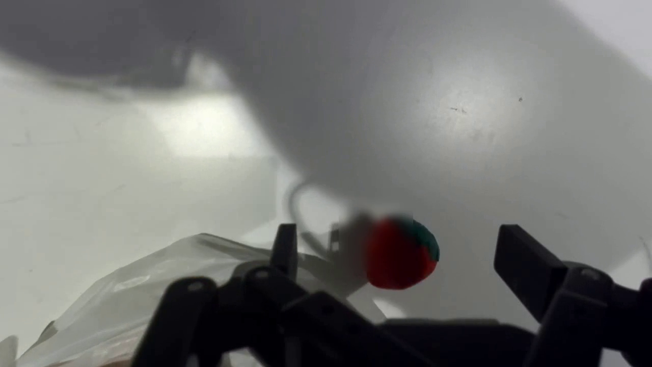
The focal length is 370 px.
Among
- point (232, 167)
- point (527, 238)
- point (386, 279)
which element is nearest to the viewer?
point (527, 238)

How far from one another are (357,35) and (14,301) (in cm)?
30.4

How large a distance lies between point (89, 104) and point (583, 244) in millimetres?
359

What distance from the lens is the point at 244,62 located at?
0.821 ft

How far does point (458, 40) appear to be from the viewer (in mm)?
252

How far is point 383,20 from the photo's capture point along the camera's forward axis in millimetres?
249

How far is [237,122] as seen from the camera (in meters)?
0.255

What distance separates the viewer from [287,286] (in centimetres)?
10.9

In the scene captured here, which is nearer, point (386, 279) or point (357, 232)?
point (386, 279)

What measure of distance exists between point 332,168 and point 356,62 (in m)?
0.073

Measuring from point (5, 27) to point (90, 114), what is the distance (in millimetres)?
76

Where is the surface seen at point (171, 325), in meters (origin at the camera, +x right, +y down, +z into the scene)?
(-0.038, 0.034, 0.092)

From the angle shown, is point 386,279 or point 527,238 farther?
point 386,279

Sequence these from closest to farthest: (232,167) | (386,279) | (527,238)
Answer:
1. (527,238)
2. (386,279)
3. (232,167)

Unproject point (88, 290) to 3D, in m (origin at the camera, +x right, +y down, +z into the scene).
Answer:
(-0.158, 0.069, 0.248)

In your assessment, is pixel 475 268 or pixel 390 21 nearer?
pixel 390 21

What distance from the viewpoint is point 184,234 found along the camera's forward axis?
263mm

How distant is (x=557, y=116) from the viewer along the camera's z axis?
25.9cm

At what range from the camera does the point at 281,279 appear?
0.113 m

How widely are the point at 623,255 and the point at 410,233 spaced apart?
172 millimetres

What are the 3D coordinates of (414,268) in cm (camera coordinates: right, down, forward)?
(5.4, 5.1, 23.0)

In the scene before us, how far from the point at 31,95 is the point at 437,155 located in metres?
0.277

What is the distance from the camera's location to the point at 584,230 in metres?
0.270
